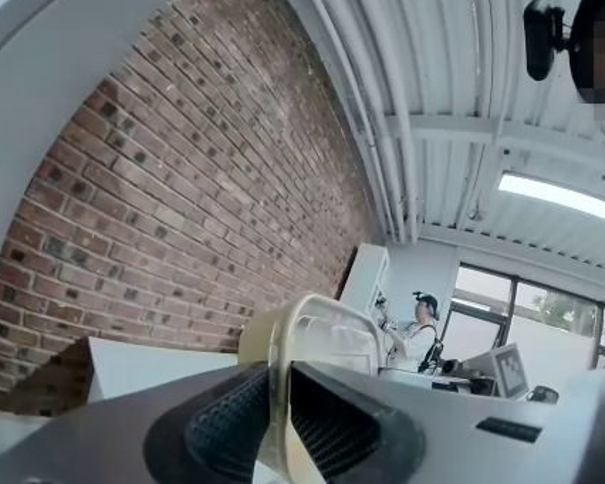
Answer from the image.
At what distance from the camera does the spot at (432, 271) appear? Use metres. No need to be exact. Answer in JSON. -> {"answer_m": 2.76}
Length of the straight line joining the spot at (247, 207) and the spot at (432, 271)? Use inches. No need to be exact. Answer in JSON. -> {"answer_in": 111}
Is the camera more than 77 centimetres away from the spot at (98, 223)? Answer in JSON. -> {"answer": false}
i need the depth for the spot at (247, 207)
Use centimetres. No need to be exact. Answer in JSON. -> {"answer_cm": 93}
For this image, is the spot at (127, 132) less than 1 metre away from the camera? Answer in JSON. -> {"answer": true}
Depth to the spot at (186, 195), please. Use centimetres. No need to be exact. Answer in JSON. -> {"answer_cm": 68}
